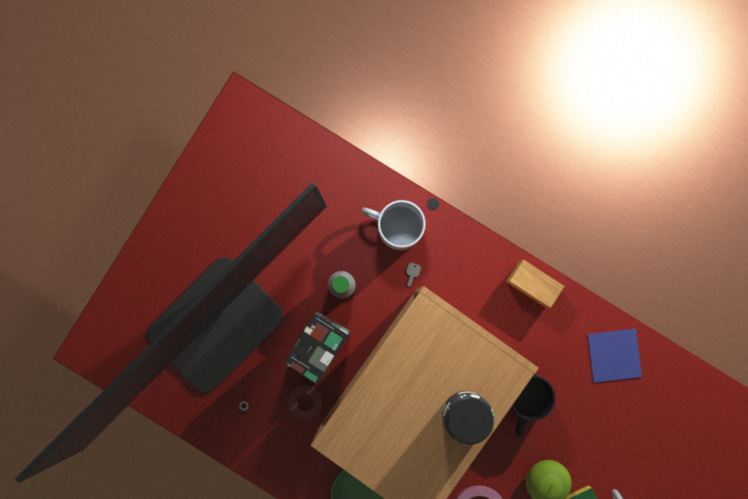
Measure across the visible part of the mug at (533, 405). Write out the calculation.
Actual size ≈ 11.0 cm
Opposite edges: (515, 431), (549, 382)
Size in the image = √((549 - 515)² + (431 - 382)²) = 60 px
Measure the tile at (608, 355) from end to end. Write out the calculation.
Actual size ≈ 8.9 cm
Opposite edges: (591, 358), (638, 352)
Size in the image = √((638 - 591)² + (358 - 352)²) = 47 px
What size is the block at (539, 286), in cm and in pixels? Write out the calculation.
Actual size ≈ 9.4 cm
Opposite edges: (513, 269), (556, 297)
Size in the image = √((556 - 513)² + (297 - 269)²) = 51 px
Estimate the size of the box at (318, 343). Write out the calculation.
Actual size ≈ 10.6 cm
Opposite edges: (300, 373), (333, 321)
Size in the image = √((333 - 300)² + (373 - 321)²) = 62 px
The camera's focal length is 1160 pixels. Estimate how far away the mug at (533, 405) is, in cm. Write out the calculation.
Distance from the camera = focal length × actual size / size in the image = 1160 × 11.0 / 60 = 212.7 cm
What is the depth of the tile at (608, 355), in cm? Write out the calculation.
Distance from the camera = focal length × actual size / size in the image = 1160 × 8.9 / 47 = 219.7 cm
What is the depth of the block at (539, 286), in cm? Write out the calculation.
Distance from the camera = focal length × actual size / size in the image = 1160 × 9.4 / 51 = 213.8 cm
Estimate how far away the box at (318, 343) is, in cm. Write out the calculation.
Distance from the camera = focal length × actual size / size in the image = 1160 × 10.6 / 62 = 198.3 cm
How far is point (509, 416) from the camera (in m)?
2.179
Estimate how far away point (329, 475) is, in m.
2.174
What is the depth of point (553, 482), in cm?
209.8
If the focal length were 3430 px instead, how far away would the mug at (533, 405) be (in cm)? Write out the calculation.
Distance from the camera = focal length × actual size / size in the image = 3430 × 11.0 / 60 = 628.8 cm
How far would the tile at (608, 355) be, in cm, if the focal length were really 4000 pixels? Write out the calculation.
Distance from the camera = focal length × actual size / size in the image = 4000 × 8.9 / 47 = 757.4 cm
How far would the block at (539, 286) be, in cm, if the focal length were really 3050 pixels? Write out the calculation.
Distance from the camera = focal length × actual size / size in the image = 3050 × 9.4 / 51 = 562.2 cm
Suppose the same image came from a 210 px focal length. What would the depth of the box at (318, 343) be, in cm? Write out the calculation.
Distance from the camera = focal length × actual size / size in the image = 210 × 10.6 / 62 = 35.9 cm
